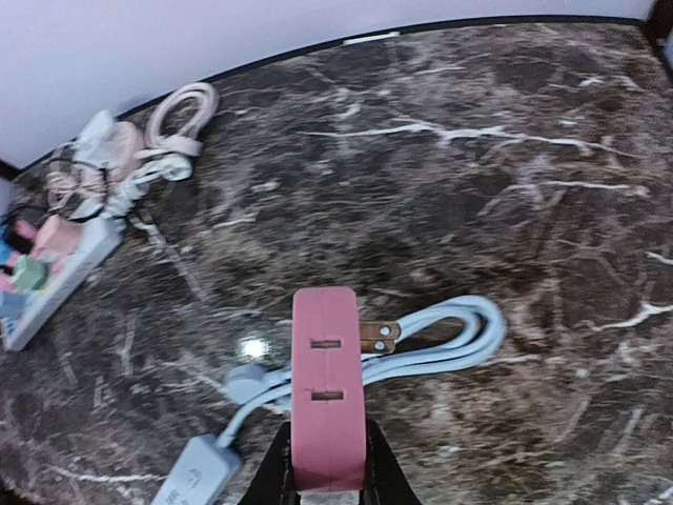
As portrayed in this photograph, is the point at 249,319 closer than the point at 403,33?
Yes

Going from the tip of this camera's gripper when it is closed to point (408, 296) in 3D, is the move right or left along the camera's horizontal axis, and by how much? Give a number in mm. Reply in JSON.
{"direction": "right", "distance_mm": 63}

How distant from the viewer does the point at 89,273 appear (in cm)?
39.4

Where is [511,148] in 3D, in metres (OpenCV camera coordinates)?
(0.160, -0.090, 0.277)

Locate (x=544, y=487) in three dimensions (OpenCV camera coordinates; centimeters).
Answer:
(16.5, 17.8, 19.8)

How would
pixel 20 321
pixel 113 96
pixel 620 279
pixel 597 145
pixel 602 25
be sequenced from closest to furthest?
pixel 620 279 → pixel 597 145 → pixel 602 25 → pixel 20 321 → pixel 113 96

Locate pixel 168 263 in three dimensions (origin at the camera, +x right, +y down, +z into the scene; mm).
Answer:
(-166, 11, 354)

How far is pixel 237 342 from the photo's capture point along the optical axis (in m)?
0.306

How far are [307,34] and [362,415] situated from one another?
1.411 feet

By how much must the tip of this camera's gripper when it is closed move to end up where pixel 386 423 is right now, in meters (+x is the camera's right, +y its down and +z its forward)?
(0.045, 0.078, 0.158)

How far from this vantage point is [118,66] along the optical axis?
39.6cm

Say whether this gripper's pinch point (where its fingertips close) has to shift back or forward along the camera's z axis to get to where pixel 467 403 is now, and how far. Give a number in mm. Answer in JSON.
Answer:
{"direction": "forward", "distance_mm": 144}

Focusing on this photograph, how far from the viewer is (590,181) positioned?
9.75 inches

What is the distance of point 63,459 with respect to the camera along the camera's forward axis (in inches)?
13.34

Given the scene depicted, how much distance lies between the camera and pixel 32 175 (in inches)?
21.15

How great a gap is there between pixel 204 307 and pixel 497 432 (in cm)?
27.5

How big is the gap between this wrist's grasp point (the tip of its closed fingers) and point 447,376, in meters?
0.183

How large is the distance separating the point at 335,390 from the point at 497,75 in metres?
0.342

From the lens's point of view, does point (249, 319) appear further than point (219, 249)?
No

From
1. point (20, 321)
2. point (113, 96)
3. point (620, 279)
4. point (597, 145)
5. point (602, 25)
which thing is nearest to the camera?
point (620, 279)

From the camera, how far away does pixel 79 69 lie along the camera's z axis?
38.3 cm

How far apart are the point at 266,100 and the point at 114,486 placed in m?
0.479

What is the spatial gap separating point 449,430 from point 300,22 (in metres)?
0.440

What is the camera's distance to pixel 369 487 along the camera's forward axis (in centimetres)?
6.9

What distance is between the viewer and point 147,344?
336mm

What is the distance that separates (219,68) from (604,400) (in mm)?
554

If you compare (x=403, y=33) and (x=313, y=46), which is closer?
(x=403, y=33)
